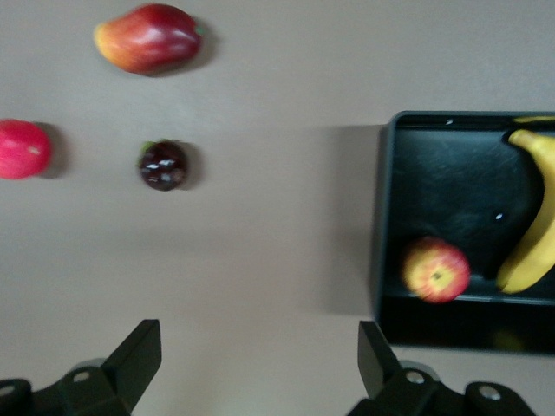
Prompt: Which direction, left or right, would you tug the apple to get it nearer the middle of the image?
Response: left

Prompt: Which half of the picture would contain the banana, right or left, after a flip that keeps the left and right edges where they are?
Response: right

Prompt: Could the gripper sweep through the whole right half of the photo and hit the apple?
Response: yes

